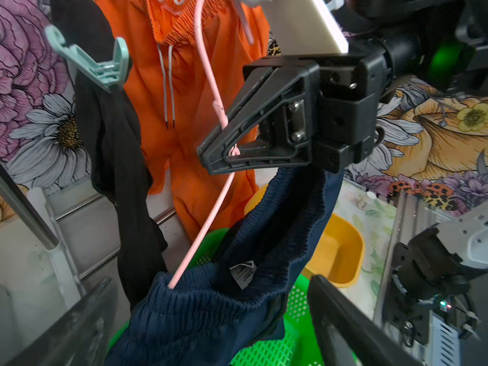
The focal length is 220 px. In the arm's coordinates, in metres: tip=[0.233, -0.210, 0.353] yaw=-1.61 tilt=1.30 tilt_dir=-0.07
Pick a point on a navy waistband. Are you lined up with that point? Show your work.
Navy waistband: pixel (214, 308)
Going straight down, the gripper lands at: (207, 327)
Offset right in the picture ≈ 0.005 m
Offset up in the picture ≈ 0.008 m
Picture right, in the arm's axes = (cos(yaw), sin(yaw)) = (cos(-1.61), sin(-1.61)) = (-0.039, -0.999)
Picture up, in the arm's axes = (-sin(yaw), cos(yaw)) = (0.999, -0.039)
Move = offset right * picture right + offset up * picture up = 0.005 * (-0.039, -0.999) + 0.008 * (0.999, -0.039) = (0.008, -0.005) m
Goal = tip + move = (0.233, -0.210) + (0.008, -0.005) = (0.241, -0.215) m
Distance to move = sqrt(0.008^2 + (-0.005)^2) = 0.009 m
Lined up (within 0.02 m)? 0.009 < 0.02, so yes
